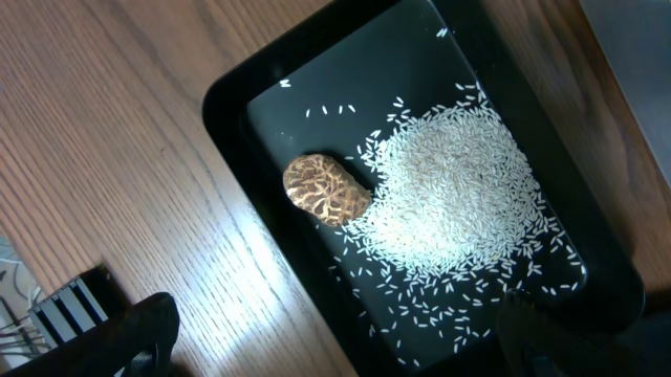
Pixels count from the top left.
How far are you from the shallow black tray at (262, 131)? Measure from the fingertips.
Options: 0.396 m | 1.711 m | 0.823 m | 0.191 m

0.191 m

